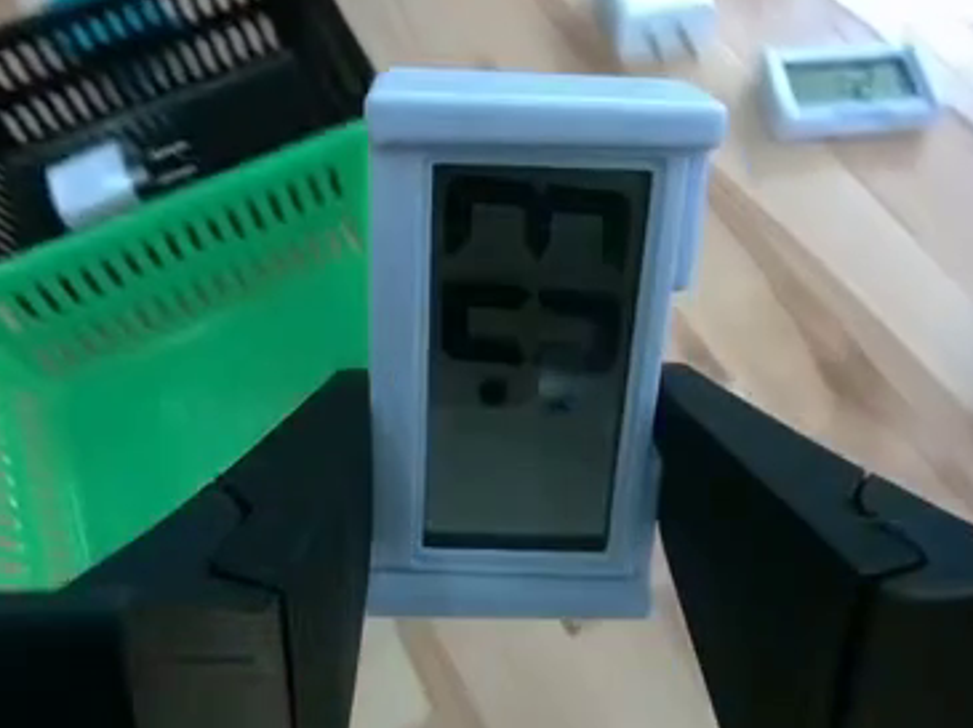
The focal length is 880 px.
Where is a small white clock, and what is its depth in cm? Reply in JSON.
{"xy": [854, 89], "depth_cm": 32.9}
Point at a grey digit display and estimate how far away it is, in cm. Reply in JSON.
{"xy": [534, 225], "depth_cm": 8.8}
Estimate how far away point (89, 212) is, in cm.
30.8
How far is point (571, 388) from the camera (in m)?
0.094
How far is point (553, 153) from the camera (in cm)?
8.4
